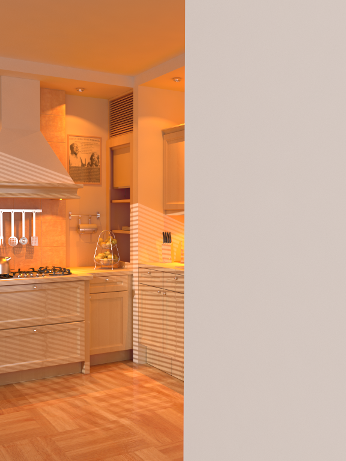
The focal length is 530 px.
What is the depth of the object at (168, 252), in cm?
501.5
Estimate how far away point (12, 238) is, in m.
4.85
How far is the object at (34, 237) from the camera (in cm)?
496.0
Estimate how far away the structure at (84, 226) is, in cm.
537.4
